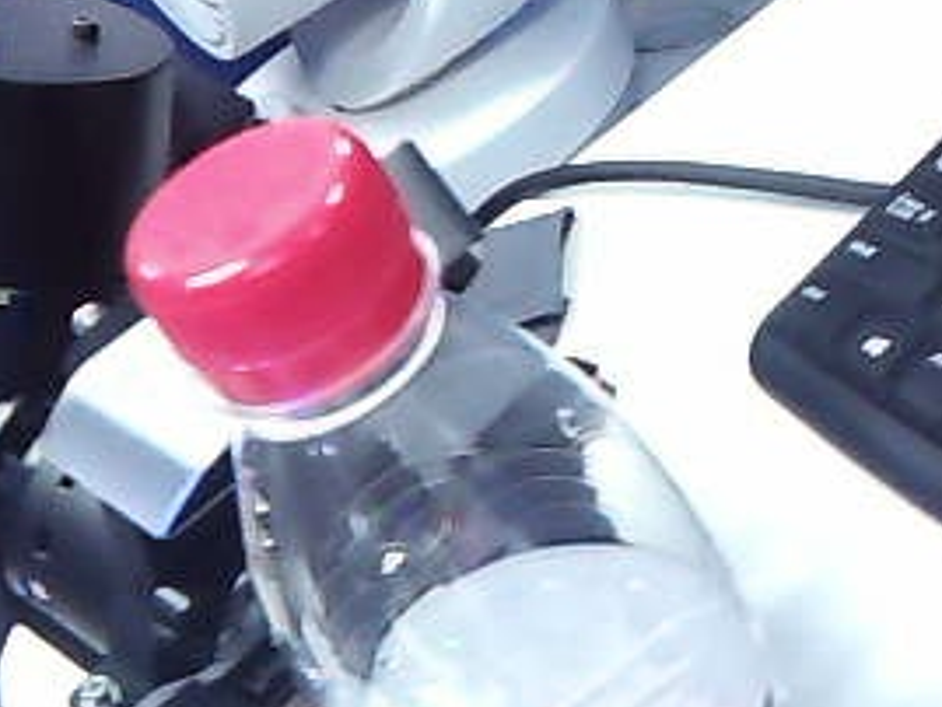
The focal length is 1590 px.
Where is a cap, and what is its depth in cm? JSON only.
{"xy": [278, 260], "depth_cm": 16.6}
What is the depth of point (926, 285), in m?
0.436
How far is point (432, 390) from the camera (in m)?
0.182
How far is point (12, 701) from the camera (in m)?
0.509
